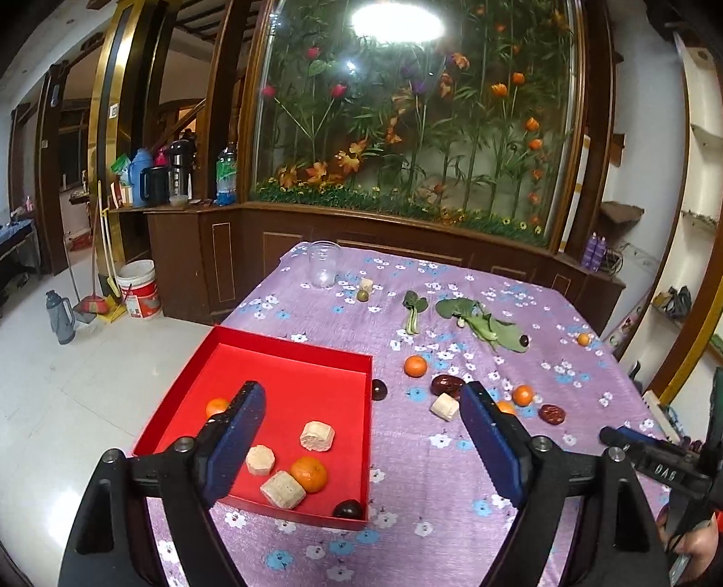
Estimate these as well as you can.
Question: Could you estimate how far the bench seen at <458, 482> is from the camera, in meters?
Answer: It's 0.253 meters away.

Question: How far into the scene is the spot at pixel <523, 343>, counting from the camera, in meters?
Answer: Roughly 0.508 meters.

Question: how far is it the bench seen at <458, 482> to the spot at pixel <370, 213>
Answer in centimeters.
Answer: About 133.2 centimeters.

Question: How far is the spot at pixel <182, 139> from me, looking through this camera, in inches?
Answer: Depth: 54.4 inches.

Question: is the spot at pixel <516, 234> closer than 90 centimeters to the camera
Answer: No

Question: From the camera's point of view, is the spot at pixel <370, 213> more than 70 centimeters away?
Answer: Yes

